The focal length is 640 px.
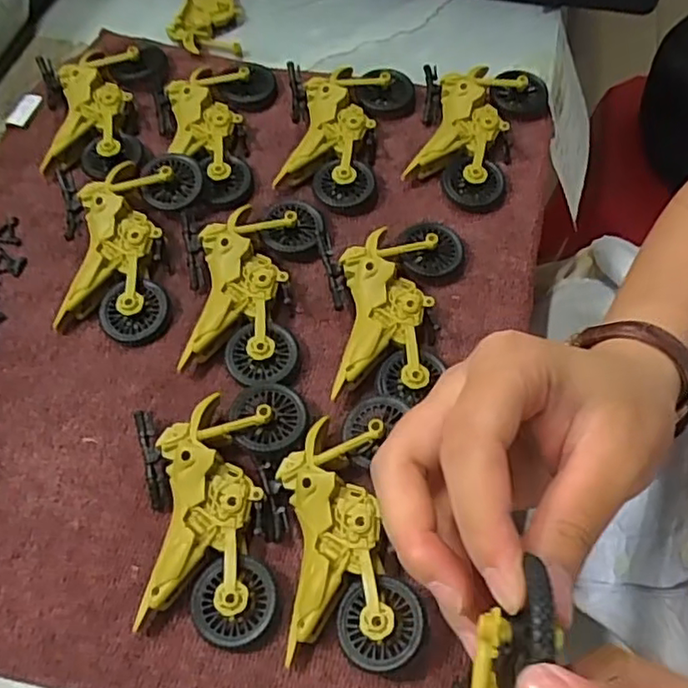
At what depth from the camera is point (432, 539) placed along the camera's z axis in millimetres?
171

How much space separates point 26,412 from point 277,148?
214 mm

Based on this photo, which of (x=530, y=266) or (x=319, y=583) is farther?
(x=530, y=266)

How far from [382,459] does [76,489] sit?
19.1 centimetres

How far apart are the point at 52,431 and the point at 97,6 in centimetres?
34.8

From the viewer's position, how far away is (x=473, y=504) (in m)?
0.160

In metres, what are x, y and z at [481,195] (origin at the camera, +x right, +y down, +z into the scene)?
(0.083, -0.089, 0.384)

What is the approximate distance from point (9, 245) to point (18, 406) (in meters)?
0.105

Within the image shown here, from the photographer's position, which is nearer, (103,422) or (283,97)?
(103,422)

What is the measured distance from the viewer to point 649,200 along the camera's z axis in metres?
0.789

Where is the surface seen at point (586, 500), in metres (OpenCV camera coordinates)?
(0.068, 0.044, 0.174)

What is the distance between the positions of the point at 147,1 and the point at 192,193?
219 millimetres

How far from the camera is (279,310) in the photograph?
35.6cm

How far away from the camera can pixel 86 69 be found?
423 millimetres

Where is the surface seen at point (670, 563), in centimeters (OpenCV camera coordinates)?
(14.1, 9.4, 26.6)

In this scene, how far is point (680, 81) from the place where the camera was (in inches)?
30.58

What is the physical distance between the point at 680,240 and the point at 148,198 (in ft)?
0.941

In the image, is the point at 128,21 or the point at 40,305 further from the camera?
the point at 128,21

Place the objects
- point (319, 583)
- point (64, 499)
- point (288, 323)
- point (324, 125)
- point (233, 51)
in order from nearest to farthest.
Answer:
point (319, 583)
point (64, 499)
point (288, 323)
point (324, 125)
point (233, 51)

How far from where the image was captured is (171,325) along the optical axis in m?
0.354

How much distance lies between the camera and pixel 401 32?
1.565 feet

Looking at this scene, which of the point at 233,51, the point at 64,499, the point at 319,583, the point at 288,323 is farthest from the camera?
the point at 233,51

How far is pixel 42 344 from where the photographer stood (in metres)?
0.351
